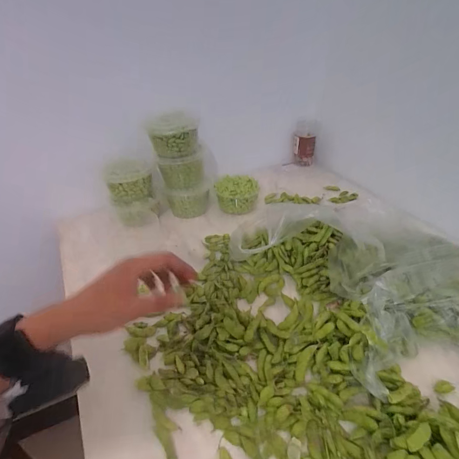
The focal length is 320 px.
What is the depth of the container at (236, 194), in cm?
71.3
